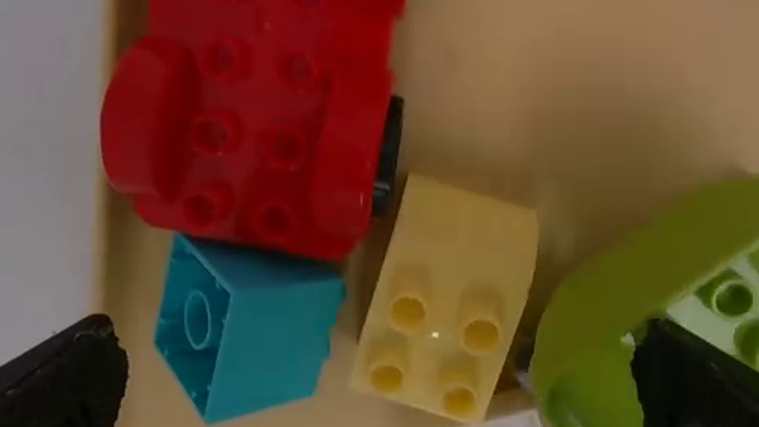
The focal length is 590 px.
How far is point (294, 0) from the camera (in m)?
0.12
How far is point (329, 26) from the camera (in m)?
0.12
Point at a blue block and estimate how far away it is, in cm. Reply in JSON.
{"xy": [248, 316], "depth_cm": 12.4}
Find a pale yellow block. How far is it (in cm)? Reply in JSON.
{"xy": [459, 263], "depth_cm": 12.9}
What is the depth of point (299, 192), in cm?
12.4
